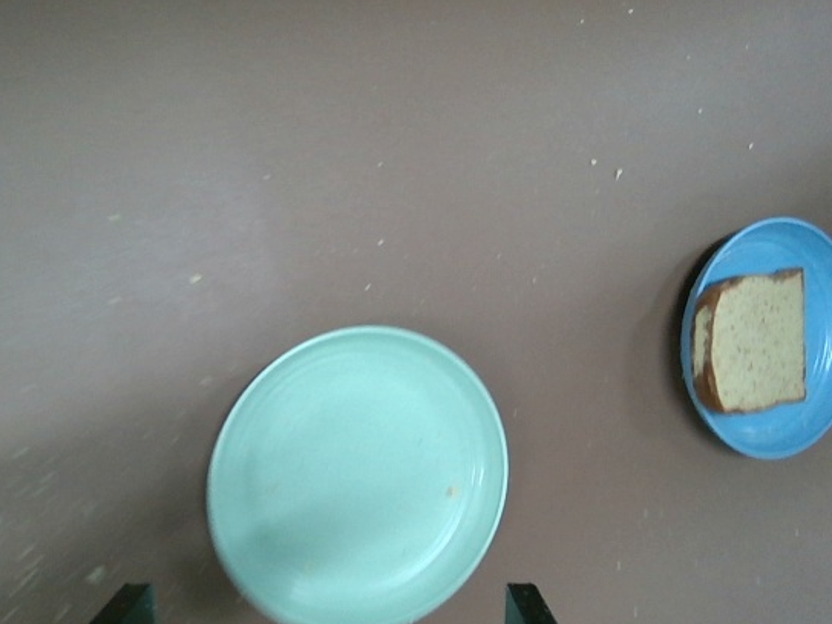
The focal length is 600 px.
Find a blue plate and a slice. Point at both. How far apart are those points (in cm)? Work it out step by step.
Blue plate: at (782, 243), depth ≈ 49.5 cm
Slice: at (748, 333), depth ≈ 45.4 cm
Difference in the image plane ≈ 9.6 cm
Depth difference = 49.5 - 45.4 = 4.1 cm
Total distance = sqrt(difference in the image plane^2 + depth difference^2) = sqrt(9.6^2 + 4.1^2) = 10.4 cm
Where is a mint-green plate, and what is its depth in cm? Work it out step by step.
Position in the image: (359, 468)
Edge pixels: (209, 482), (506, 482)
Size in pixels = 506 - 209 = 297 px
Real size ≈ 20.0 cm
Distance = focal length * real size / size in pixels = 600 * 20.0 / 297 = 40.4 cm
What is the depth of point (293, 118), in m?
0.370
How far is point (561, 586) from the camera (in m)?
0.460
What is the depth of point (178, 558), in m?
0.366
